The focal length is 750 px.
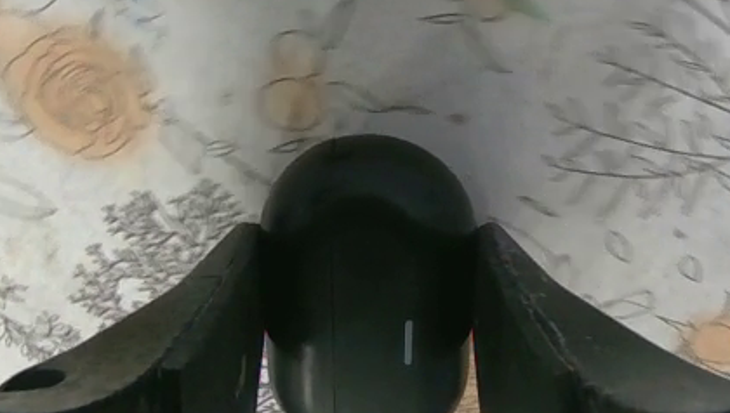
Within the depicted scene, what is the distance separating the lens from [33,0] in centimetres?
13.9

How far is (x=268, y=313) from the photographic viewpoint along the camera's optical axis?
14.1 cm

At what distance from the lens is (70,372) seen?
79 mm

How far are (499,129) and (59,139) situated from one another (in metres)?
0.088

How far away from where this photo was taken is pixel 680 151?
5.54 inches

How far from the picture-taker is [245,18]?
137 mm

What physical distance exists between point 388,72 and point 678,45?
52 mm

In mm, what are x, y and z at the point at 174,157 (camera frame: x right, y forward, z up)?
(-38, 152, 10)

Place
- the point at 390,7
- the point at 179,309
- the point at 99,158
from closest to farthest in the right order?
the point at 179,309 < the point at 390,7 < the point at 99,158

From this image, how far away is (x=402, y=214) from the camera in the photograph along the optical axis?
131 millimetres

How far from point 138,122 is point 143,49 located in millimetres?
15

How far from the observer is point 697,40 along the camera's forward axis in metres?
0.131

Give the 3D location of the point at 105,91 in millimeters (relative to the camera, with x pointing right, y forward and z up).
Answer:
(-51, 147, 23)

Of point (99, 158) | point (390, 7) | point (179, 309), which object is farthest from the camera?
point (99, 158)

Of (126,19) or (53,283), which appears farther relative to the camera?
(53,283)

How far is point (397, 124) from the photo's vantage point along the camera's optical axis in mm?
144

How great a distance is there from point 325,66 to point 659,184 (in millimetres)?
68

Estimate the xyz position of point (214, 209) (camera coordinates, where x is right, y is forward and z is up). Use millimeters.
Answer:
(-31, 157, 0)

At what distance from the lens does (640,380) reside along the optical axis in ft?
0.243

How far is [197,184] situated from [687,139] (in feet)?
0.316

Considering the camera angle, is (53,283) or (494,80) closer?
(494,80)
